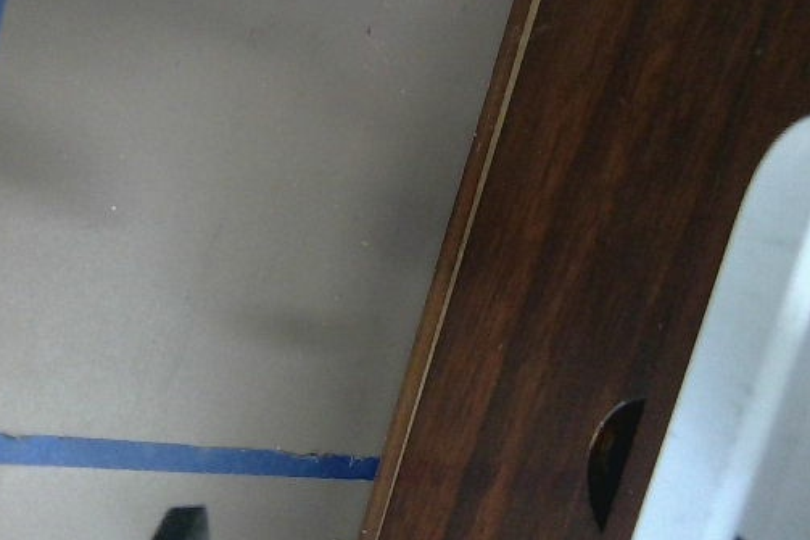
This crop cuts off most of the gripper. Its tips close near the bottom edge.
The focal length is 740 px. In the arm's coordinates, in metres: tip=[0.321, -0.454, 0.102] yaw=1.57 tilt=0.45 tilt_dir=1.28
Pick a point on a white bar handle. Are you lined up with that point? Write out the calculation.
White bar handle: at (762, 387)
Going straight down, the gripper lands at: (278, 354)
Offset right in the picture ≈ 0.018 m
Offset up in the picture ≈ 0.050 m, ignoring height (the point only appears below the landing spot because of the viewpoint)
Picture right, in the arm's axes = (cos(yaw), sin(yaw)) = (cos(1.57), sin(1.57)) = (0.001, 1.000)
Picture up, in the arm's axes = (-sin(yaw), cos(yaw)) = (-1.000, 0.001)
Move = offset right × picture right + offset up × picture up = 0.018 × (0.001, 1.000) + 0.050 × (-1.000, 0.001) = (-0.050, 0.018) m
Target = tip + move = (0.321, -0.454) + (-0.050, 0.018) = (0.271, -0.436) m
Distance to move = √((-0.050)² + 0.018²) = 0.053 m
Lined up (within 0.02 m)? 0.053 ≥ 0.02, so no
